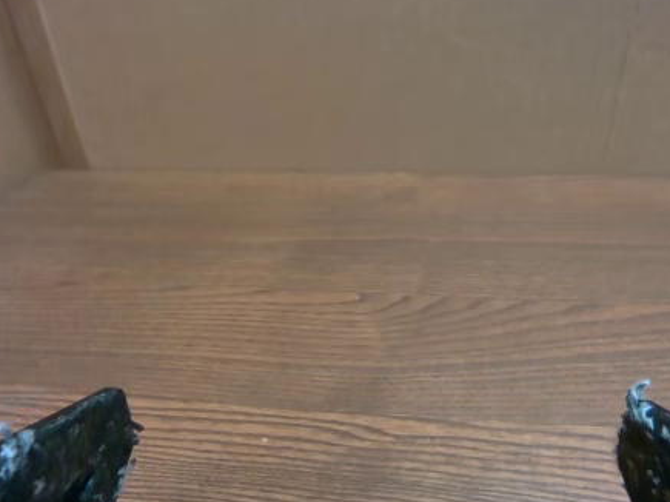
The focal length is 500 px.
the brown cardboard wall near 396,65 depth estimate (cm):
55.6
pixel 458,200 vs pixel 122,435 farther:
pixel 458,200
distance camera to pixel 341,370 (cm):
33.9
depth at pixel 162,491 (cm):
27.8
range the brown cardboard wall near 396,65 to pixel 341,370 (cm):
36.8
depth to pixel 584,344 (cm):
33.4
